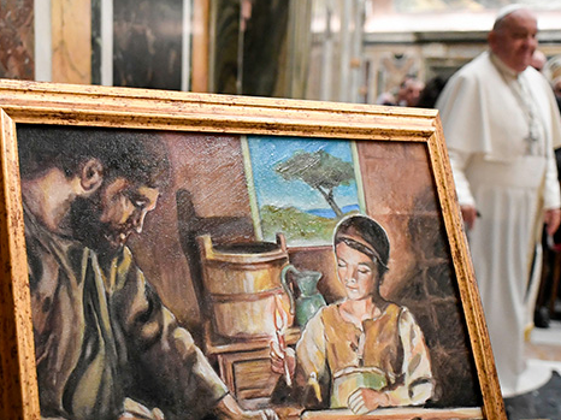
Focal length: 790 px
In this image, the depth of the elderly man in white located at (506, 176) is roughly 10.3 ft.
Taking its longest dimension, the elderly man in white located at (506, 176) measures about 4.9 ft.
